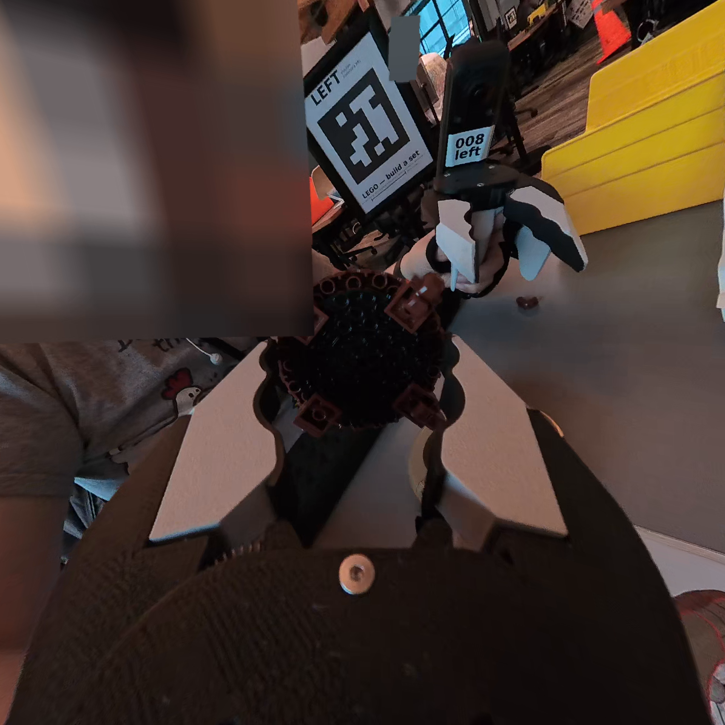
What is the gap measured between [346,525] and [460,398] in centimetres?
20.3

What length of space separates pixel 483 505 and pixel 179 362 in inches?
13.76

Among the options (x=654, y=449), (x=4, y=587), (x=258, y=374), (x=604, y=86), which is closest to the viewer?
(x=258, y=374)

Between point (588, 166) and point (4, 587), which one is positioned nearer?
point (4, 587)

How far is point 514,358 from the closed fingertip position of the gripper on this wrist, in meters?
0.18

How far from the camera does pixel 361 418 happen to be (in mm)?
148

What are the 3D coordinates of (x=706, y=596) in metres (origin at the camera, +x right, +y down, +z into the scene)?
(0.140, 0.095, 0.123)

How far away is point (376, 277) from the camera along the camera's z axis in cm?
13.1

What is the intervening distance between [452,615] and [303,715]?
0.075 ft

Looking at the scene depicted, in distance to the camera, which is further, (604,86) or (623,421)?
(604,86)

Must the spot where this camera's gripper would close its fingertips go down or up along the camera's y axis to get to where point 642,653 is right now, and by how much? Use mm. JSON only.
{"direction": "down", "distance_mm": 56}

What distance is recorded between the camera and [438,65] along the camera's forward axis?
2535 millimetres

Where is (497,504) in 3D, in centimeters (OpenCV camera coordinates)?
(2.9, 3.0, 6.4)

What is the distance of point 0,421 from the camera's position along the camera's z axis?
0.24 meters

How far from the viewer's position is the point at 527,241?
247 millimetres

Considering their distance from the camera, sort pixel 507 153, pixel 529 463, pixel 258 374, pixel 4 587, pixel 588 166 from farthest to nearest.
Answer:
pixel 507 153
pixel 588 166
pixel 4 587
pixel 258 374
pixel 529 463

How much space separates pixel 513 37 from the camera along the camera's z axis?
428.8cm

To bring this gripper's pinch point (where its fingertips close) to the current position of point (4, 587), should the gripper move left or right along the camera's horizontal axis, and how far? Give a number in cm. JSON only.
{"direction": "left", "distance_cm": 23.6}

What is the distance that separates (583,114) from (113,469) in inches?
154.10

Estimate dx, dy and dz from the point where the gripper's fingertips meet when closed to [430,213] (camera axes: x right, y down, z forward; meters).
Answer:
(0.057, -0.108, 0.093)

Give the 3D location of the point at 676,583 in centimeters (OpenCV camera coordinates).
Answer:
(13.4, 9.5, 13.0)

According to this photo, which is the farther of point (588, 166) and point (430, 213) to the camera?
point (588, 166)

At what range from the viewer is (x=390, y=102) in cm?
65.1

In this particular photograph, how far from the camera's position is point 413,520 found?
0.22 metres

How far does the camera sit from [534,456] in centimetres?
7.5

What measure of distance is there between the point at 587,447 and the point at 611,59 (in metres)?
5.22

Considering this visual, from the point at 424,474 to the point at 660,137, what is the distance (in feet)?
1.07
